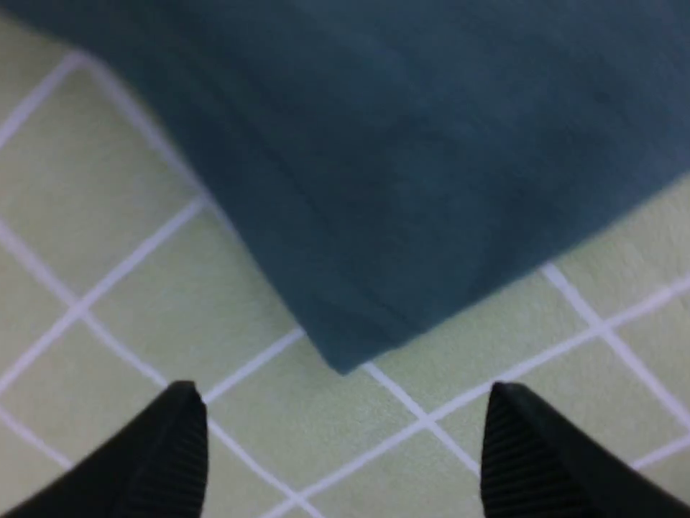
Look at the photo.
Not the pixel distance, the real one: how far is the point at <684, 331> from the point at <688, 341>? 0.3 cm
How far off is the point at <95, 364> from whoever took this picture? 16.1 cm
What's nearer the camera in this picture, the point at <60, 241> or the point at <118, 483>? the point at <118, 483>
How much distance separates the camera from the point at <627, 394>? 14.7 cm
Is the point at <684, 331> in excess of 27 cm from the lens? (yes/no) no
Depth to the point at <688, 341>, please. 14.0 cm
